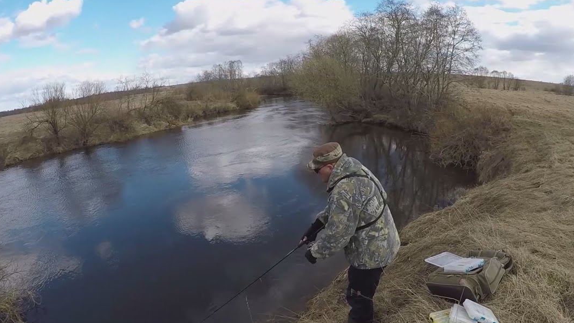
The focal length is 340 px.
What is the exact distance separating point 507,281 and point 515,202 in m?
4.40

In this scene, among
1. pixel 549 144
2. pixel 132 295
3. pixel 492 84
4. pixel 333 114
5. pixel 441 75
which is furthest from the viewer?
pixel 492 84

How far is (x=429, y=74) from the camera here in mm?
21549

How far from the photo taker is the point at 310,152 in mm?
17443

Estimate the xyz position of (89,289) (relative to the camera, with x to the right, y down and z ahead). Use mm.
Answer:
(-4295, 2785, 7449)

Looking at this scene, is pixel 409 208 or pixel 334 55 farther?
pixel 334 55

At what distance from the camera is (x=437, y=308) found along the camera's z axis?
3.56 meters

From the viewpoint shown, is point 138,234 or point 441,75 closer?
point 138,234

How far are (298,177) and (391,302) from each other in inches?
366

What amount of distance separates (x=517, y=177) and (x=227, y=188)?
30.8 ft

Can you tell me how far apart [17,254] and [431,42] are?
22915mm

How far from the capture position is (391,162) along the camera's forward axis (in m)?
15.9

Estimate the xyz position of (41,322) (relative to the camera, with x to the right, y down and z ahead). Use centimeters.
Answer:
(-469, 307, 656)

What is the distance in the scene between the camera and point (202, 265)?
307 inches

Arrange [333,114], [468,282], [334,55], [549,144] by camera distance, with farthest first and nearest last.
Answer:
[334,55]
[333,114]
[549,144]
[468,282]

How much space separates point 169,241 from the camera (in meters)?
9.12

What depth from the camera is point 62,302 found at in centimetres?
709

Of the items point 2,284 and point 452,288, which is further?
point 2,284

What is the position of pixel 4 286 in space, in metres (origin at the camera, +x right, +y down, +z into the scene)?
(-6.08, 2.70, 7.44)

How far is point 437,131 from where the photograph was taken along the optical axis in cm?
1616

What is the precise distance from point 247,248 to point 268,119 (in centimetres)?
2262

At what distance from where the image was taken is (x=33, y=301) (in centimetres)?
709

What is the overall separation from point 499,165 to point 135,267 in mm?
12248
